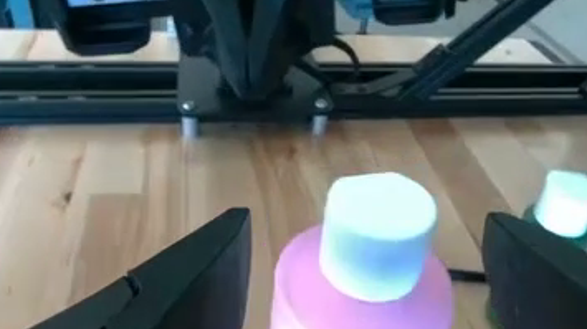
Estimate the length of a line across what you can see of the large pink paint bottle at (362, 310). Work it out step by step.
True size ≈ 4.7 cm
Edges: (273, 303), (452, 318)
Apparent size = sqrt((452 - 273)^2 + (318 - 303)^2) = 180 px
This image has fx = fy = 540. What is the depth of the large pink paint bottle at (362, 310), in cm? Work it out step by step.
Distance = focal length * true size / apparent size = 540 * 4.7 / 180 = 14.1 cm
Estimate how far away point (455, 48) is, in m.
0.464
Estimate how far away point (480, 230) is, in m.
0.372
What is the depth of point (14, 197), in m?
0.355
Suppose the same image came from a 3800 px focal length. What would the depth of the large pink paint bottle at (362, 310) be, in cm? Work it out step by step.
Distance = focal length * true size / apparent size = 3800 * 4.7 / 180 = 99.2 cm
